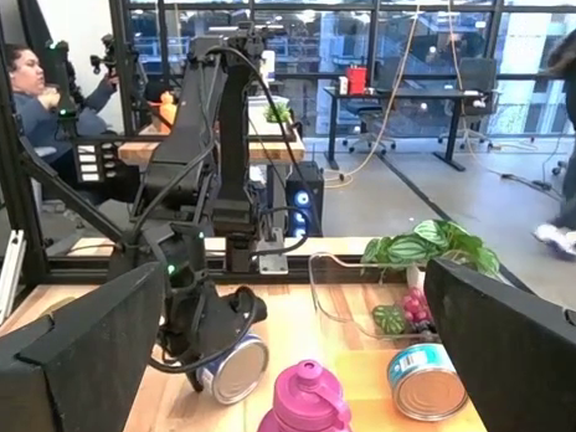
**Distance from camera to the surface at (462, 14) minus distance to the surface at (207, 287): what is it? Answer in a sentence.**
The extra depth of the surface at (462, 14) over the surface at (207, 287) is 12.4 ft.

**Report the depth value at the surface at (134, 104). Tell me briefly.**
The surface at (134, 104) is at a depth of 6.1 ft.

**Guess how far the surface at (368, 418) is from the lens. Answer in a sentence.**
From the lens, the surface at (368, 418) is about 1.5 ft away.

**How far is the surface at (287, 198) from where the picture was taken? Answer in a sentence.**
The distance from the camera to the surface at (287, 198) comes out to 8.2 ft.

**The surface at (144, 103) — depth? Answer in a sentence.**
Relative to the camera, the surface at (144, 103) sits at a depth of 6.3 ft.

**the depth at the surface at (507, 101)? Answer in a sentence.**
From the lens, the surface at (507, 101) is about 15.3 ft away.

